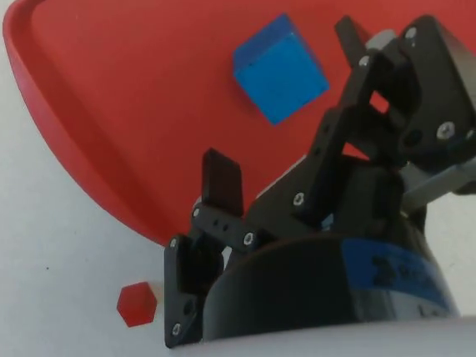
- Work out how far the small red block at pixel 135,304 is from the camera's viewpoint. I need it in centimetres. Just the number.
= 50.9
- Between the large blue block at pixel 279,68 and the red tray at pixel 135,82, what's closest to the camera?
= large blue block
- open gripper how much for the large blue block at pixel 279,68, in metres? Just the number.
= 0.053
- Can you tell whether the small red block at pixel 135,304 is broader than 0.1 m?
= nope
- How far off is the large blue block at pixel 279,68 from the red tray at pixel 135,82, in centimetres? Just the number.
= 12.3
